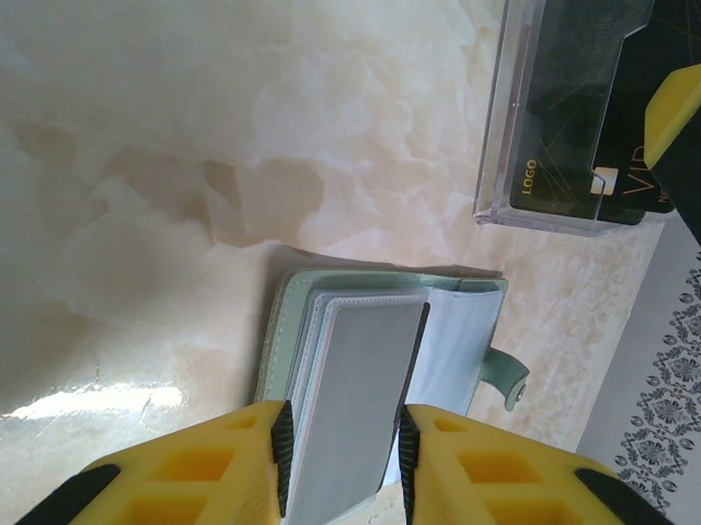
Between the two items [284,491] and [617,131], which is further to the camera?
[617,131]

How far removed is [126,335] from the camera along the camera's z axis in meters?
0.10

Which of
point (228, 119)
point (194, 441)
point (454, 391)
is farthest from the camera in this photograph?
point (454, 391)

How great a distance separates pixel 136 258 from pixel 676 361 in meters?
0.69

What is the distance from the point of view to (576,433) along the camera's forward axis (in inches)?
20.96

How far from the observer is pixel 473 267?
21.3 centimetres

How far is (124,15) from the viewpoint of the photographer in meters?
0.08

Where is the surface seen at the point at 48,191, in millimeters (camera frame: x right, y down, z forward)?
(-57, -14, 82)

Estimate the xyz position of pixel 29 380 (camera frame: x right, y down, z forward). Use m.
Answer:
(-0.066, 0.024, 0.089)

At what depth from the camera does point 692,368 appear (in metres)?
0.56

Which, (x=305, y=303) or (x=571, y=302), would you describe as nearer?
(x=305, y=303)

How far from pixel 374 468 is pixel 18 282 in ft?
0.46

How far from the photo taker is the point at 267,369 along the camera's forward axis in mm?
125

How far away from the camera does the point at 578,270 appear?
13.32 inches

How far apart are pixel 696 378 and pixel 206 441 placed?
27.11 inches

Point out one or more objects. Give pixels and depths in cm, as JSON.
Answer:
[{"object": "open card holder", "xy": [466, 328], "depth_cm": 19.7}, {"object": "counter", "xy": [164, 164], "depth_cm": 9.6}]

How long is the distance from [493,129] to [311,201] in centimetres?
10.4

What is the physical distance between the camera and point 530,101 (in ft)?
0.61
